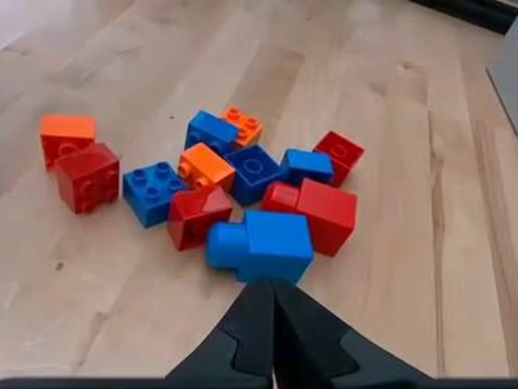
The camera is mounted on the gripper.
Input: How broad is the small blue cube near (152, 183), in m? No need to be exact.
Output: Approximately 0.03 meters
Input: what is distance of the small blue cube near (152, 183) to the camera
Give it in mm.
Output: Approximately 250 millimeters
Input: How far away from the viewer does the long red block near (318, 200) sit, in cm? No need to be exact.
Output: Approximately 26 centimeters
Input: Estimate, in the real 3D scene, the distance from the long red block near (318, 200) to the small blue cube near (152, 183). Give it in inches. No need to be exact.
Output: Approximately 4 inches
